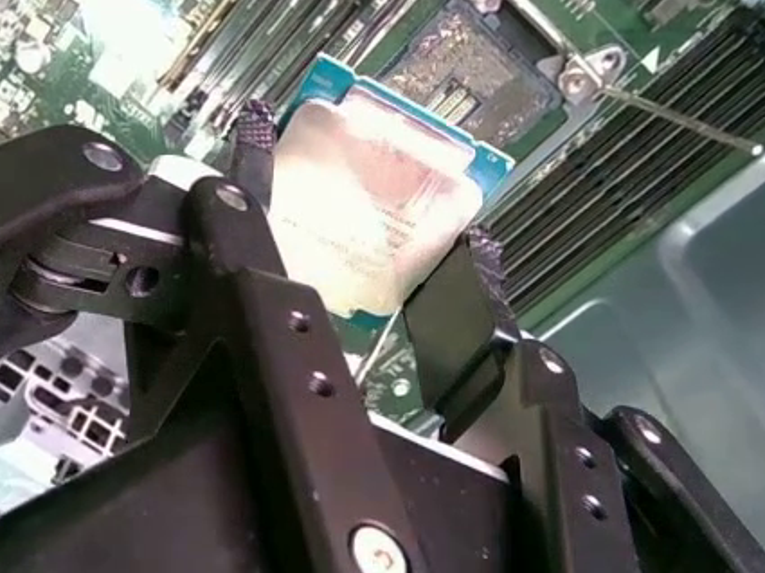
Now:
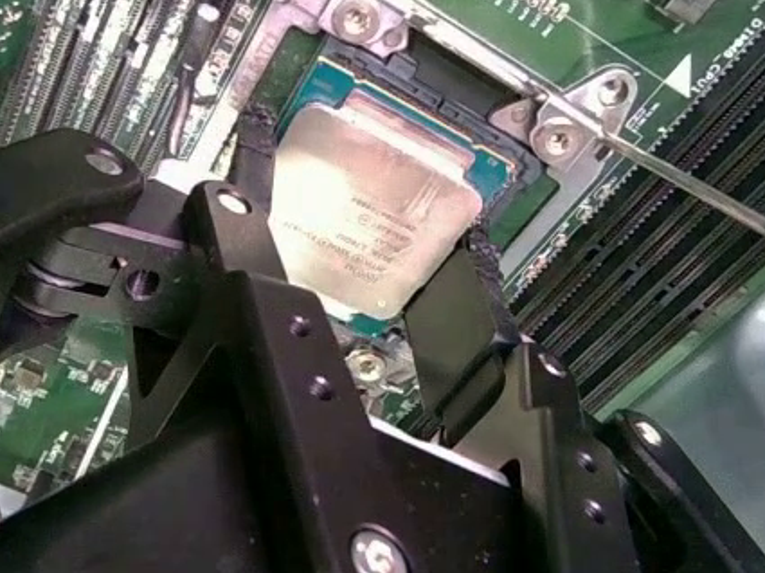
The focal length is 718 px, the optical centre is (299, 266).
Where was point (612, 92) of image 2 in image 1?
[610, 62]
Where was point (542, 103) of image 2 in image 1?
[569, 59]
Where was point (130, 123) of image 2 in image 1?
[313, 26]
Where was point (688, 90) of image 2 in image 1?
[654, 69]
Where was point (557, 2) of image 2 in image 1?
[589, 0]
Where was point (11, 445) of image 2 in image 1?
hidden
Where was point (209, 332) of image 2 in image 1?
on the gripper
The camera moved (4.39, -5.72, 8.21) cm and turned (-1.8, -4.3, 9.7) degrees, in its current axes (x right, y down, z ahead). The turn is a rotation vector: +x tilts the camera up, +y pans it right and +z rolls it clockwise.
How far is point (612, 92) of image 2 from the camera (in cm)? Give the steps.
In image 1: (610, 62)
Lens distortion: small
Corrected for the turn = (610, 62) rotated by (1.8, 4.3, -9.7) degrees = (637, -27)
Parallax in y = -27 - 92 = -119 px
Pixels from centre = -27 - 266 = -293 px
Depth = (focal length × move down - pixels from centre × move ahead) / parallax = (718 × (-5.72) - (-293) × 8.21) / (-119) = (-4106.96 - (-2405.53)) / (-119) = -1701.43 / (-119) = 14.3 cm
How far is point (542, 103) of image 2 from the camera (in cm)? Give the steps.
In image 1: (569, 59)
Lens distortion: small
Corrected for the turn = (569, 59) rotated by (1.8, 4.3, -9.7) degrees = (593, -21)
Parallax in y = -21 - 103 = -124 px
Pixels from centre = -21 - 266 = -287 px
Depth = (focal length × move down - pixels from centre × move ahead) / parallax = (718 × (-5.72) - (-287) × 8.21) / (-124) = (-4106.96 - (-2356.27)) / (-124) = -1750.69 / (-124) = 14.1 cm
